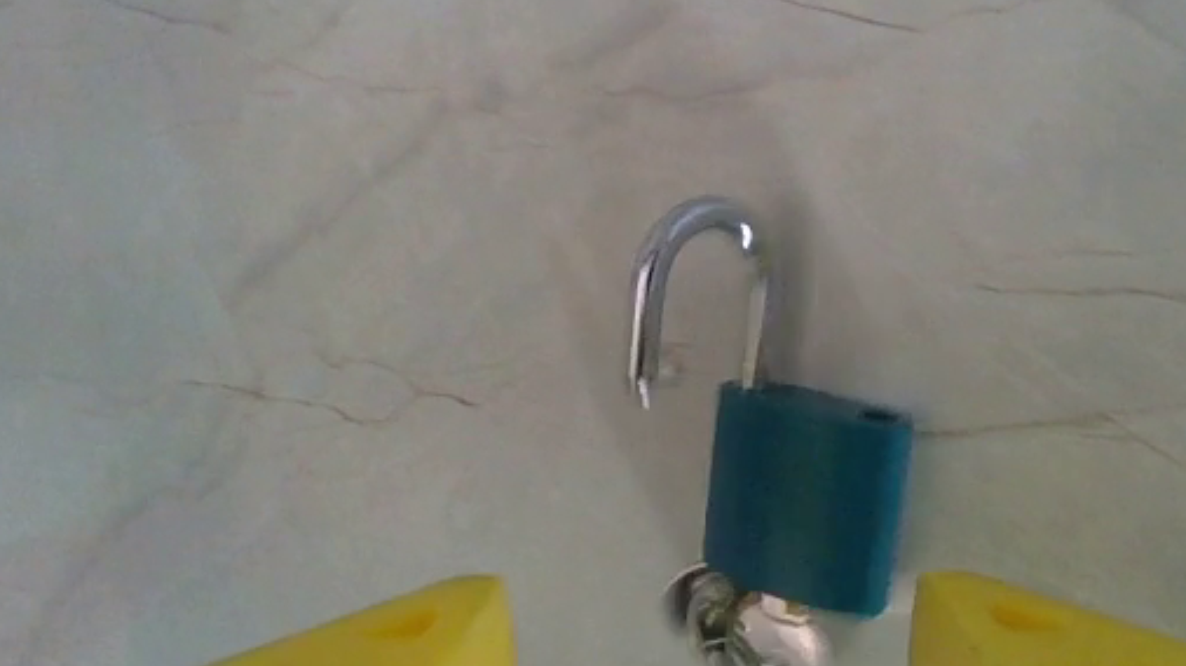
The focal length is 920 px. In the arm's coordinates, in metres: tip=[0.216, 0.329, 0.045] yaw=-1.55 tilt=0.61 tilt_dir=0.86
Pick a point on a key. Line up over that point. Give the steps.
Key: pixel (767, 646)
Where the gripper would land: (798, 545)
Gap right in the image ≈ -0.008 m
Gap up in the image ≈ -0.019 m
Image right, in the arm's axes = (cos(yaw), sin(yaw)) = (cos(-1.55), sin(-1.55)) = (0.021, -1.000)
Image up, in the arm's axes = (-sin(yaw), cos(yaw)) = (1.000, 0.021)
Move = gap right * image right + gap up * image up = -0.008 * (0.021, -1.000) + (-0.019) * (1.000, 0.021) = (-0.019, 0.008) m
New position = tip + move = (0.216, 0.329) + (-0.019, 0.008) = (0.197, 0.337) m
Distance to move = sqrt((-0.019)^2 + 0.008^2) = 0.021 m
Already lined up (within 0.02 m)? 0.021 >= 0.02, so no
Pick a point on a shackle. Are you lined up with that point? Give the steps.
Shackle: pixel (709, 214)
Where the gripper would land: (798, 545)
Gap right in the image ≈ -0.016 m
Gap up in the image ≈ 0.041 m
Image right, in the arm's axes = (cos(yaw), sin(yaw)) = (cos(-1.55), sin(-1.55)) = (0.021, -1.000)
Image up, in the arm's axes = (-sin(yaw), cos(yaw)) = (1.000, 0.021)
Move = gap right * image right + gap up * image up = -0.016 * (0.021, -1.000) + 0.041 * (1.000, 0.021) = (0.041, 0.017) m
New position = tip + move = (0.216, 0.329) + (0.041, 0.017) = (0.257, 0.346) m
Distance to move = sqrt(0.041^2 + 0.017^2) = 0.044 m
Lined up (within 0.02 m)? 0.044 >= 0.02, so no
